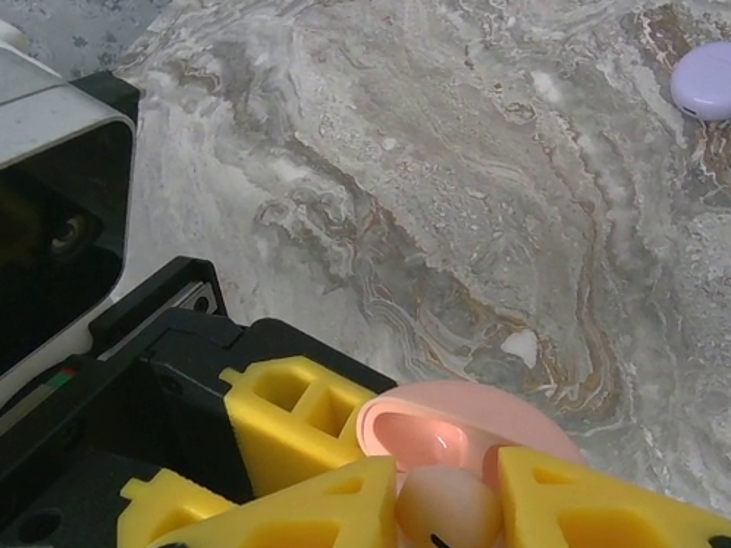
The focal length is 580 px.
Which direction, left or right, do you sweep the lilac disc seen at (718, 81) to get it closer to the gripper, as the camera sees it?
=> left
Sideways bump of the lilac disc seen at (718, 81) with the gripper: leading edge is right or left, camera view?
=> right
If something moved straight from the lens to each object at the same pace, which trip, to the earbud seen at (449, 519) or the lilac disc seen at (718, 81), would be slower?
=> the lilac disc
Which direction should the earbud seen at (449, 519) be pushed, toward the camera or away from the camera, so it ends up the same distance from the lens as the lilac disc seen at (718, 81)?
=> away from the camera
